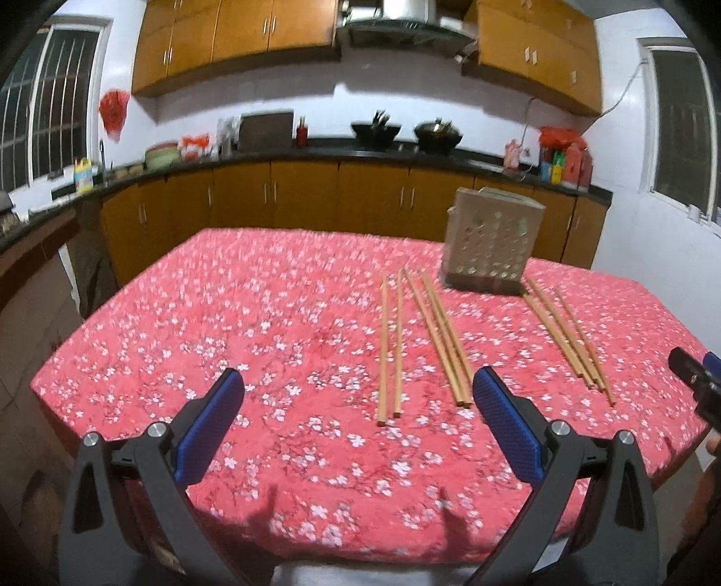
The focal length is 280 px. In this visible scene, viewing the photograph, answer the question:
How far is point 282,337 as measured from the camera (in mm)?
279

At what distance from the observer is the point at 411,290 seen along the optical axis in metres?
0.379

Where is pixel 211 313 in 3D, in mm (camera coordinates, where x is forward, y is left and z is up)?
(302, 180, -23)

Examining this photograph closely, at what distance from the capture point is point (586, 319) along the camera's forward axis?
1.090ft

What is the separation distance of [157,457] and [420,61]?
2274 millimetres

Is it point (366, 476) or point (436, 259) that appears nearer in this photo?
point (366, 476)

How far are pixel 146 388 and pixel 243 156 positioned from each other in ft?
5.004

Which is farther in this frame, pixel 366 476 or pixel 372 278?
pixel 372 278

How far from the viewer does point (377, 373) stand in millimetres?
243

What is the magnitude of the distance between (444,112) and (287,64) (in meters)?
1.207

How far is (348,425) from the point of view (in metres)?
0.194

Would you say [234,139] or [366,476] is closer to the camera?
[366,476]

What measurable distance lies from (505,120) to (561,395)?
87.09 inches

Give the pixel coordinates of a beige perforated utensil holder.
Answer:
(491,244)

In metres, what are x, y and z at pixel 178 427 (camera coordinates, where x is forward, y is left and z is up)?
(0.065, 0.056, -0.041)

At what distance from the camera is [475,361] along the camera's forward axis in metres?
0.261

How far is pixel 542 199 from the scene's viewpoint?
1.385 meters

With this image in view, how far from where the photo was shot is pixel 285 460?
0.163 meters

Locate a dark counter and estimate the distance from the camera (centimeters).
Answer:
(316, 149), 146.4 centimeters

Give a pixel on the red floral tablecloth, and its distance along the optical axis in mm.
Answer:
(270, 324), 295 mm
